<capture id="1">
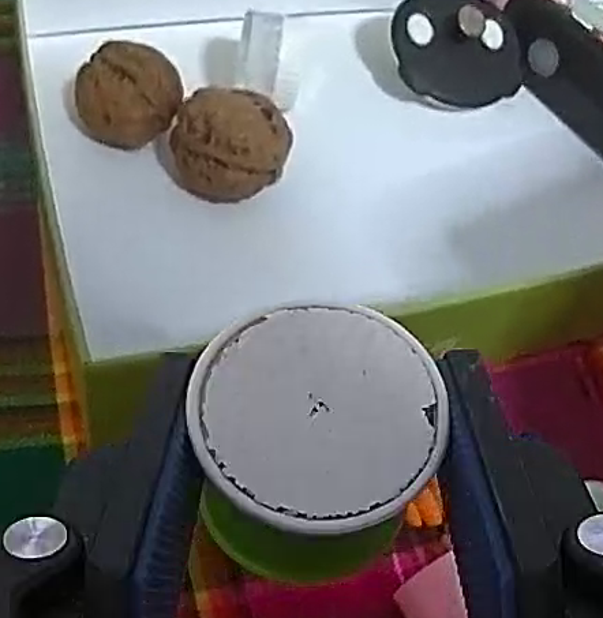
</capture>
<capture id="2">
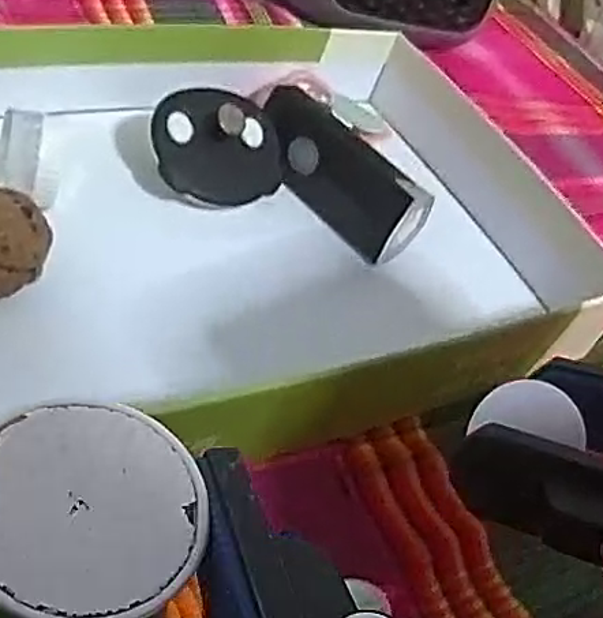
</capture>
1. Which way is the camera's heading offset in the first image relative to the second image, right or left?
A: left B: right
A
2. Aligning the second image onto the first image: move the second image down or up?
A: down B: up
B
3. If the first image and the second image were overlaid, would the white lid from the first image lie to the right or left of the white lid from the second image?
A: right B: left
A
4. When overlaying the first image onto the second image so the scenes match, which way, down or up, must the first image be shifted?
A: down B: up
A
